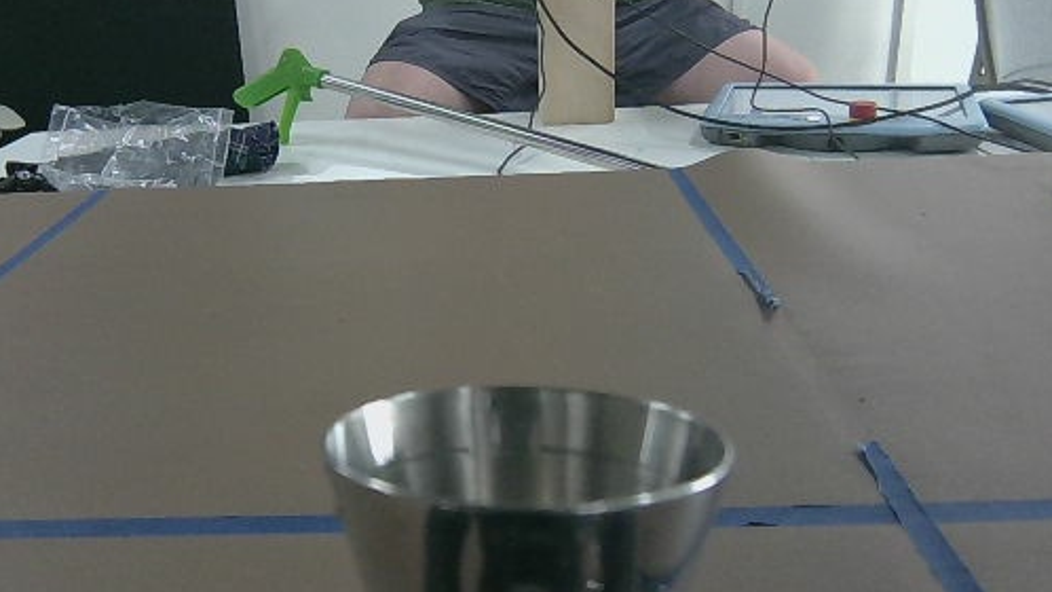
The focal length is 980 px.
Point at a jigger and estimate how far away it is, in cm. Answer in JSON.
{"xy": [527, 523], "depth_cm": 15.8}
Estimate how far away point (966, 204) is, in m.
0.572
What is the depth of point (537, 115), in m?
1.328
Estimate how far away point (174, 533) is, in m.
0.313
